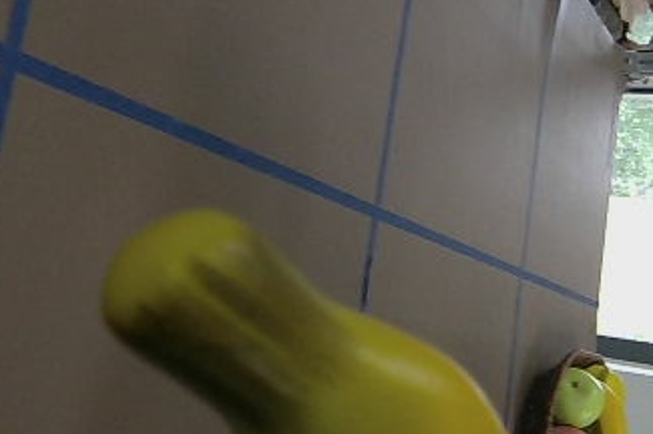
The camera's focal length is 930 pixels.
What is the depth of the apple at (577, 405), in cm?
111.9
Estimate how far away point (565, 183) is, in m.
1.25
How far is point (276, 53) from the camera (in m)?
0.62
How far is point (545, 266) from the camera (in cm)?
118.3
